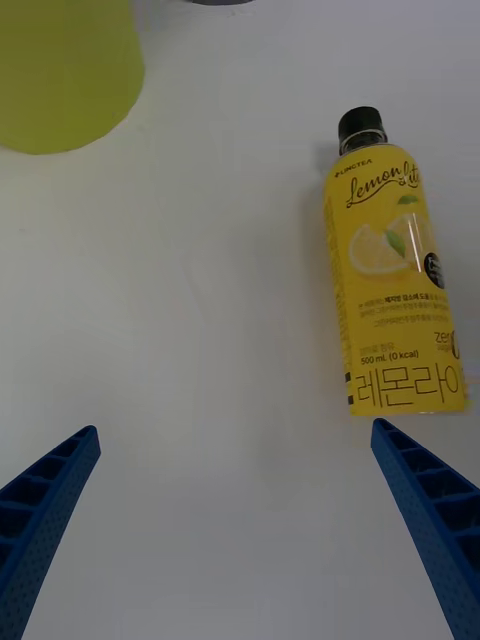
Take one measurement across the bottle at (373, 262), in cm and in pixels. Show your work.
Physical span: about 6.0 cm
Endpoints: (332, 268), (438, 255)
Apparent span = sqrt((438 - 332)^2 + (268 - 255)^2) = 107 px
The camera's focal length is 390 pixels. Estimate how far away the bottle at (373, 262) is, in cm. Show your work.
Distance = focal length * physical span / apparent span = 390 * 6.0 / 107 = 21.9 cm
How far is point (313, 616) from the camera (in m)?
0.21
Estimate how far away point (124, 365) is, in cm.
26.6
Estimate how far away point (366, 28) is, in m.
0.35
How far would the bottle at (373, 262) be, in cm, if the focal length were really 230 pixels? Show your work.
Distance = focal length * physical span / apparent span = 230 * 6.0 / 107 = 12.9 cm
